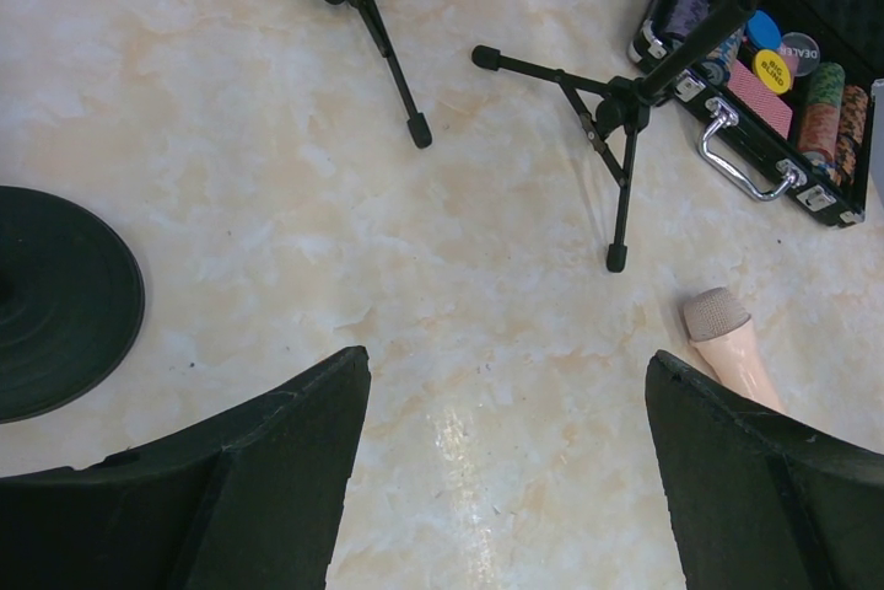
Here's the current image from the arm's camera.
**how far forward must the claw go to be level with the black round disc
Use m. Digits only.**
0.079

**In a straight line, how far is the tripod stand seen at <636, 95> from the fingertips, in m? Digits only.**
0.288

**For alignment with the black round disc, is a rightward move of the end effector required?**
no

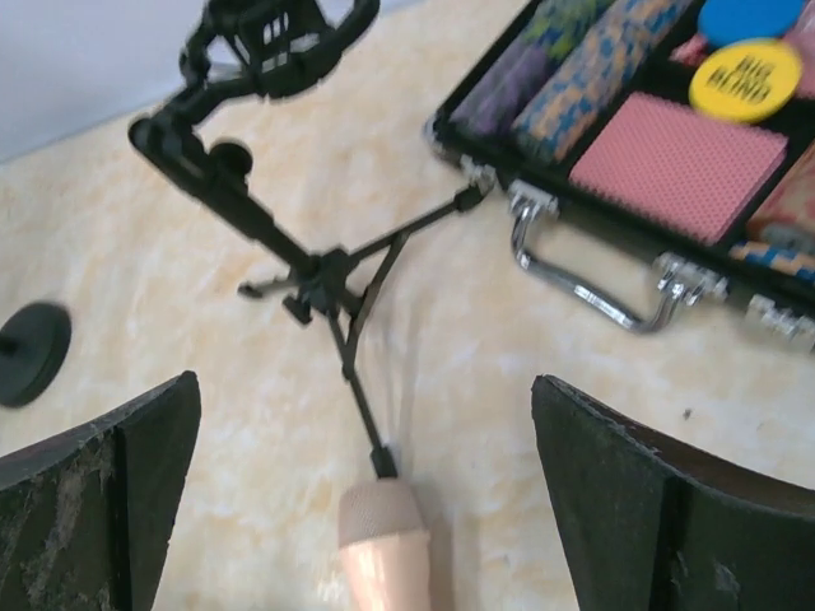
**how far forward must the claw go to be level with the pale peach microphone
Use m. Digits only.**
0.015

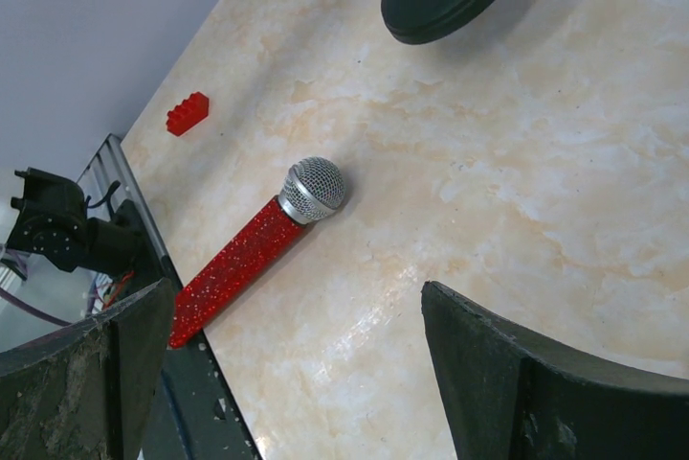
**how far forward must the claw go to be level with the glittery red microphone
Use m. Digits only.**
0.148

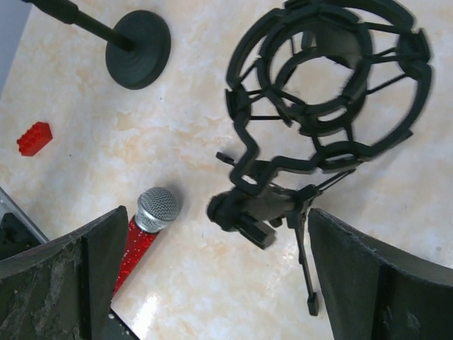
**how far forward must the claw go to be level with the glittery red microphone
Use m. Digits only.**
0.113

